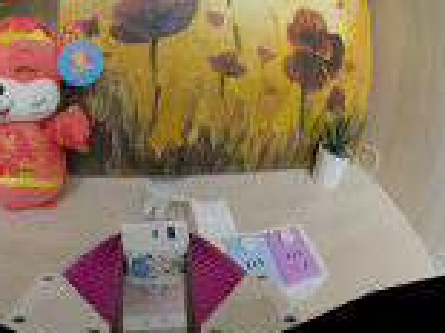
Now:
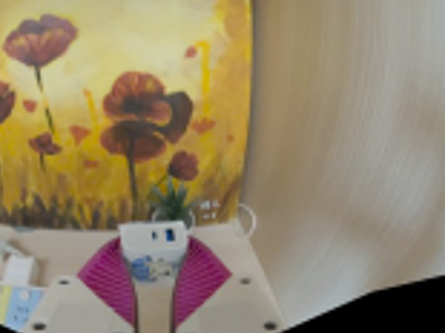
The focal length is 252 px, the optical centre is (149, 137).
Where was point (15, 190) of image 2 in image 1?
[176, 123]
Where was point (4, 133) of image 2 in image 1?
[175, 47]
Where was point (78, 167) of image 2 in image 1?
[259, 94]
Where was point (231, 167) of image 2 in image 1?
[361, 108]
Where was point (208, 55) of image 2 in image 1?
[349, 11]
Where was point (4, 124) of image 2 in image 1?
[177, 36]
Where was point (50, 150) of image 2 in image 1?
[233, 72]
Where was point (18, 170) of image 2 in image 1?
[187, 95]
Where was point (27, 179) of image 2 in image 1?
[197, 106]
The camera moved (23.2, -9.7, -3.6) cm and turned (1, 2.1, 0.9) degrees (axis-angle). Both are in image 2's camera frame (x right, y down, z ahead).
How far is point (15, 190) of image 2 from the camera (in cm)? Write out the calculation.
Same point in image 1: (176, 123)
Lens distortion: too large to triangulate
Depth by eye ≈ 35.0 cm
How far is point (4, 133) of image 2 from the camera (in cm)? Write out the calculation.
Same point in image 1: (175, 47)
Lens distortion: too large to triangulate
Depth by eye ≈ 32.3 cm
